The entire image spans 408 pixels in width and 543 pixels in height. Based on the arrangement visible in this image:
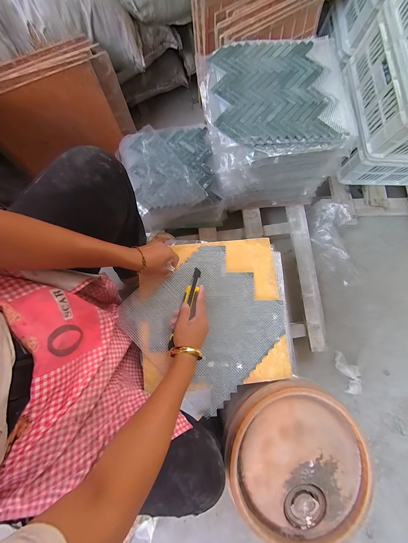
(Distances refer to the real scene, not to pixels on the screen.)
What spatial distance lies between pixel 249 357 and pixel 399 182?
33.23 inches

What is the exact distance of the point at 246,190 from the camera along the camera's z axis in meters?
0.63

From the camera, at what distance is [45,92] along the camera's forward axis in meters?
0.56

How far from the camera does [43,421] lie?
0.28 m

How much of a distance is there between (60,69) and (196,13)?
17.21 inches

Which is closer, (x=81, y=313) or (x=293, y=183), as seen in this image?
(x=81, y=313)

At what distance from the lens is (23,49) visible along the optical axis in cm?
58.4

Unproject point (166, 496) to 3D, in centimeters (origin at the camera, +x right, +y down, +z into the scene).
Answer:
(-5.5, 32.7, 29.8)

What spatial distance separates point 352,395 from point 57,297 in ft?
3.08

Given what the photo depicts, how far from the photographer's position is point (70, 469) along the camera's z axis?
0.903ft

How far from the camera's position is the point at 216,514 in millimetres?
660

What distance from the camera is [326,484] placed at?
39.5 centimetres

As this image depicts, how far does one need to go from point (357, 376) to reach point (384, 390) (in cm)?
13.3

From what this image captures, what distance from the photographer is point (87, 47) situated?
1.840 feet

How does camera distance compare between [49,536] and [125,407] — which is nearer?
[49,536]

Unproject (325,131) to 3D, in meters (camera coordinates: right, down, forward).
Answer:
(0.278, -0.321, 0.468)

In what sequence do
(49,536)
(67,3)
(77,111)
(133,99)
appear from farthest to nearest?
(133,99), (77,111), (67,3), (49,536)

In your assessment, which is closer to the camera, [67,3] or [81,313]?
[81,313]

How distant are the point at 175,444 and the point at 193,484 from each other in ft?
0.18

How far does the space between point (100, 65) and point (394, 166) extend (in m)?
0.94

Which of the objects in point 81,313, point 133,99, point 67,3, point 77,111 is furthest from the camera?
point 133,99

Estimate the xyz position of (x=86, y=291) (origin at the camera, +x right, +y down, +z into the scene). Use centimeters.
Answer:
(-22.9, 3.9, 39.7)

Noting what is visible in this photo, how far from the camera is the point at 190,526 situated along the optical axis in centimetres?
65.3
